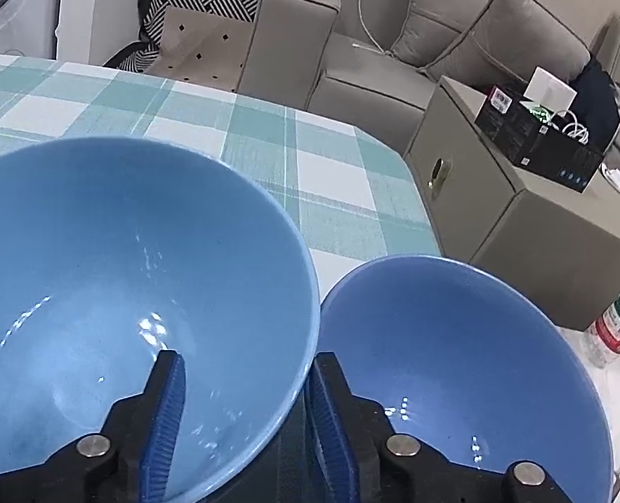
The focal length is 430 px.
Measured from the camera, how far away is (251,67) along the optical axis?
0.99m

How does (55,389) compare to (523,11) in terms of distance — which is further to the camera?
(523,11)

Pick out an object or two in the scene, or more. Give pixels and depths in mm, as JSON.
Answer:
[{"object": "small bowl", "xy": [458, 377], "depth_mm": 230}]

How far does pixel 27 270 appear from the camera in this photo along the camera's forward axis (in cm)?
17.0

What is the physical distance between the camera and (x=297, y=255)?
151 millimetres

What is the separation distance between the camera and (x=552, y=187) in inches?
20.97

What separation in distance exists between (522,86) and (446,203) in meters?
0.78

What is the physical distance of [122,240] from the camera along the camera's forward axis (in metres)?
0.19

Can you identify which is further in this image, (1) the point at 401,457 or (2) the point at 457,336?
(2) the point at 457,336

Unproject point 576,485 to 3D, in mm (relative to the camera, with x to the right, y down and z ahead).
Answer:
(137, 112, 159)

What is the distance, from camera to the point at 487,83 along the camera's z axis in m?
1.19

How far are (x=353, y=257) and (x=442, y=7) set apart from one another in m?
1.30

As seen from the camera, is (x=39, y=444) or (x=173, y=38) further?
(x=173, y=38)

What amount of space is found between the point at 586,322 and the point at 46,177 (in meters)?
0.78

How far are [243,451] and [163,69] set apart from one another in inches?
70.50

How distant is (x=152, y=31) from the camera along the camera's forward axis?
1.56 meters

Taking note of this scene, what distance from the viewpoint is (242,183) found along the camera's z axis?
172 mm

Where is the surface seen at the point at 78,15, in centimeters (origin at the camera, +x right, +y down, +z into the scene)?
(-70.2, -76.1, 106.7)
